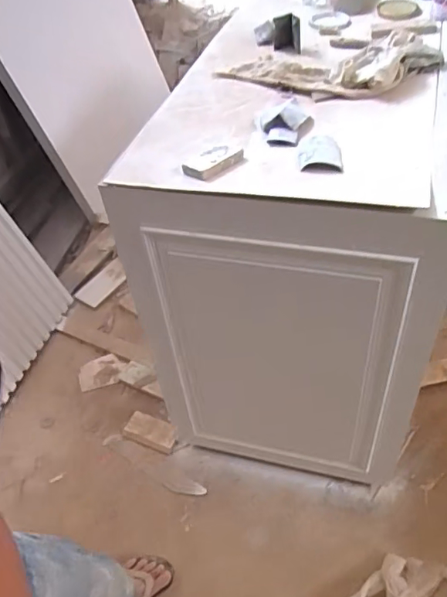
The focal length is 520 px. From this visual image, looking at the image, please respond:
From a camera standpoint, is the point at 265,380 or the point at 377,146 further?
the point at 265,380

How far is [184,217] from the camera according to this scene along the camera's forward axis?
2.987 ft

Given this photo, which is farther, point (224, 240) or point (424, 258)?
point (224, 240)

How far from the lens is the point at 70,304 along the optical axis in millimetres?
2125

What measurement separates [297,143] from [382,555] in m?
0.979

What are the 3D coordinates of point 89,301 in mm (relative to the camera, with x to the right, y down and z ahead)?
(-559, 17, 2183)

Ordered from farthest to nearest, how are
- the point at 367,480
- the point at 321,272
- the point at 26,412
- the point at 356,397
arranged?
the point at 26,412 → the point at 367,480 → the point at 356,397 → the point at 321,272

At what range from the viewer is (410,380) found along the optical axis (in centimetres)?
101.7

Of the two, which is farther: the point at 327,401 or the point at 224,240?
the point at 327,401

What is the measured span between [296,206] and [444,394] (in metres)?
1.007

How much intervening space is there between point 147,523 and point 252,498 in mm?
299

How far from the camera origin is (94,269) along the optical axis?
7.336 ft

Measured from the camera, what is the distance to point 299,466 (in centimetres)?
139.1

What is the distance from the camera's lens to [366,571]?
1.201 meters

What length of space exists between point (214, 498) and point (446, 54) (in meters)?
1.216

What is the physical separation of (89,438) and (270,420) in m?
0.652

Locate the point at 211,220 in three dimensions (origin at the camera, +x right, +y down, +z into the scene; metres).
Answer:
(-0.020, -0.129, 0.889)

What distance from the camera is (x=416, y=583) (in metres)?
1.172

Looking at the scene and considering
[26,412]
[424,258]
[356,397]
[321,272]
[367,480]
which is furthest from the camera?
[26,412]

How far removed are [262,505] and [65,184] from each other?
1764 millimetres

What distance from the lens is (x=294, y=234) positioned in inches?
33.55

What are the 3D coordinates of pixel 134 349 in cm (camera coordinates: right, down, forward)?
(-31.8, 18.9, 186.5)

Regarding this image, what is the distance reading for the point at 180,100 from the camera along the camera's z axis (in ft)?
3.626
